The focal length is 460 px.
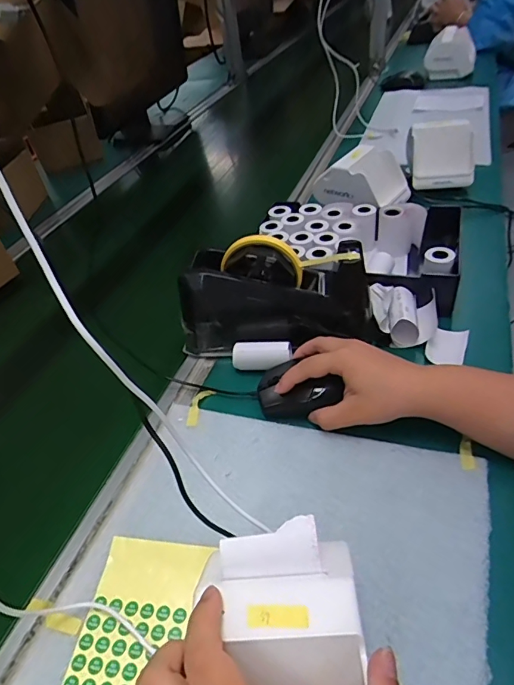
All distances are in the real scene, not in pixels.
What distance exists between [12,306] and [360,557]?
2.212 feet

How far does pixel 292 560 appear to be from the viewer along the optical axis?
0.256 m

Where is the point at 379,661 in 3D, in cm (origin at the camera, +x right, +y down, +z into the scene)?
(5.8, 15.1, 21.7)

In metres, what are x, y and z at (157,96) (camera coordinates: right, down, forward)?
(-0.253, -0.624, 1.164)

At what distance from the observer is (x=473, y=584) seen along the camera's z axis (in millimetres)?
314

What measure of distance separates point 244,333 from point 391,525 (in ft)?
0.803

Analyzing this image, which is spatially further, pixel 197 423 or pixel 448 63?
pixel 448 63

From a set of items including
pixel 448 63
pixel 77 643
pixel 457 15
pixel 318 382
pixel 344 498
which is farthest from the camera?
pixel 457 15

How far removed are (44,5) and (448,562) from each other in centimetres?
94.7

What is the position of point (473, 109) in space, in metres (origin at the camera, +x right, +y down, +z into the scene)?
(0.442, -0.477, 0.940)

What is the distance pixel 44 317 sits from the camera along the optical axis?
0.781 metres

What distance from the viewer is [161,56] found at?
3.744 feet

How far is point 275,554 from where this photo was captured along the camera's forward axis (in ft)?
0.847

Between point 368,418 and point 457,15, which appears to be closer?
point 368,418

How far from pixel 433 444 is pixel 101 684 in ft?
0.990

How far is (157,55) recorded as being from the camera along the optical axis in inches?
44.30

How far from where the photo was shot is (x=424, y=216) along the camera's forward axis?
58.6cm

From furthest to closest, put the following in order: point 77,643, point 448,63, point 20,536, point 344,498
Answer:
point 448,63 → point 20,536 → point 344,498 → point 77,643

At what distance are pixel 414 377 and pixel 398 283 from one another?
6.14 inches

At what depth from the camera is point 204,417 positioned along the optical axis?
1.480ft

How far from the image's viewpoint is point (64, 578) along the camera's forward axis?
36.1 cm

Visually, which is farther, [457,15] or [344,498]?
[457,15]

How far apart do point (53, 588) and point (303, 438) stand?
235 millimetres
